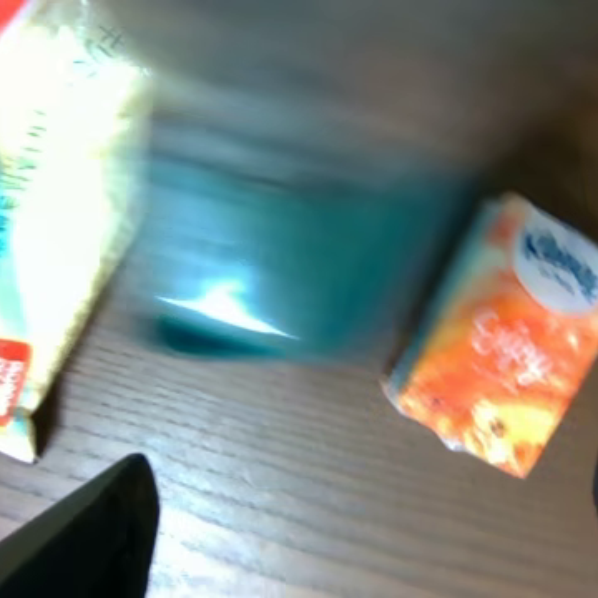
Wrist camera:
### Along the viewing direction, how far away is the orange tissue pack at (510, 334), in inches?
Approx. 6.6 inches

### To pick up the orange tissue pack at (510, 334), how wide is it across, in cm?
Approx. 5.4 centimetres

